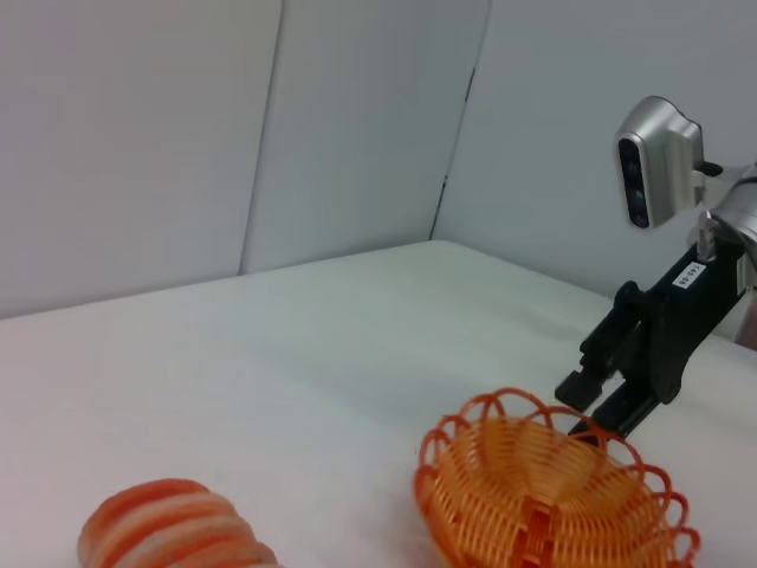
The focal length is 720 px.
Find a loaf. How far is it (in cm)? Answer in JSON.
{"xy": [170, 525], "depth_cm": 24.9}
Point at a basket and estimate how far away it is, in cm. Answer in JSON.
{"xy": [550, 498], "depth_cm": 37.0}
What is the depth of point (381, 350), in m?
0.547
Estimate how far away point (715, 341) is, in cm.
79.5
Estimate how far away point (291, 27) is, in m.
0.574
